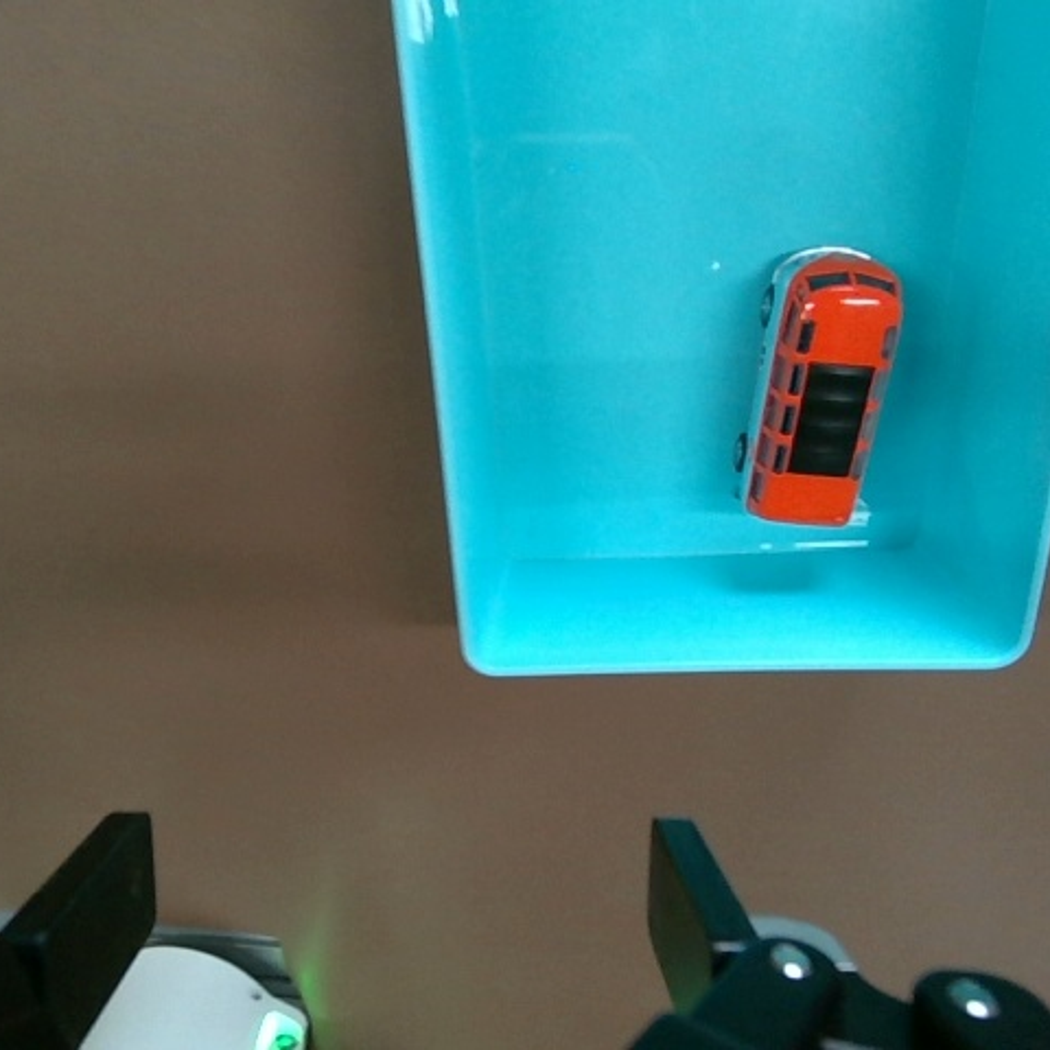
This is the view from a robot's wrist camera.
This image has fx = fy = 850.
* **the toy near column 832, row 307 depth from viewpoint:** 35 centimetres
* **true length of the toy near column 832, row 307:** 12 centimetres
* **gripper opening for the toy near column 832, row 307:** 5 centimetres
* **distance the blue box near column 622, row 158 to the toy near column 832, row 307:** 12 centimetres
